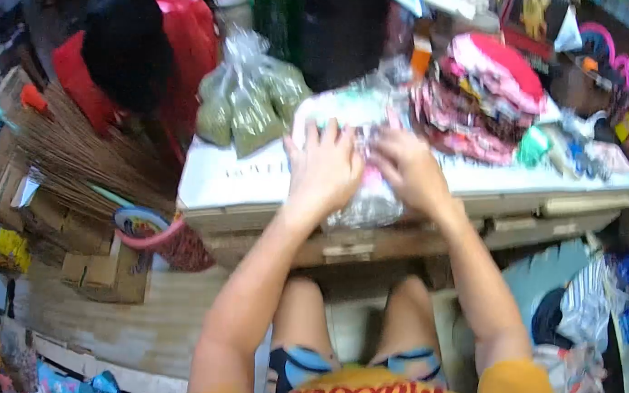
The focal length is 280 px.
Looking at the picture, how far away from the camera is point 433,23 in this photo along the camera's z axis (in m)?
0.434

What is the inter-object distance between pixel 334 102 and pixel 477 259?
316mm

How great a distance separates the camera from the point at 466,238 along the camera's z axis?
0.302 meters

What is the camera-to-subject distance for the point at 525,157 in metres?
0.377

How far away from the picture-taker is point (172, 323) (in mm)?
826

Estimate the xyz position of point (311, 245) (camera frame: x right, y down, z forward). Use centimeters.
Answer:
(-0.6, 8.2, 46.2)

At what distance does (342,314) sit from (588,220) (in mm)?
866

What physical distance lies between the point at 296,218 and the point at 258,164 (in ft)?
0.396

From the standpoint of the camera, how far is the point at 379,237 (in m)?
0.439

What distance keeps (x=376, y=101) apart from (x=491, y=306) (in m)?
0.350

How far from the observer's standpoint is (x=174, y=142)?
729 mm

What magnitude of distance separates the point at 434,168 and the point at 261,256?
0.232 m

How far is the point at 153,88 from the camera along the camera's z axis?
0.719m

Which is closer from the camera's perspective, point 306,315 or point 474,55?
point 474,55

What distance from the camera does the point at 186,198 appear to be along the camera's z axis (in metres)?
0.368

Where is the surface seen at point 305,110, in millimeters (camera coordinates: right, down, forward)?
(-16, -132, 415)

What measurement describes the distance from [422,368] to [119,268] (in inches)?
44.21

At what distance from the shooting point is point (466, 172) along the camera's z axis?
37.9cm

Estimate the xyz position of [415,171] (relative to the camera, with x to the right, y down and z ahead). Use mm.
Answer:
(117, -30, 313)
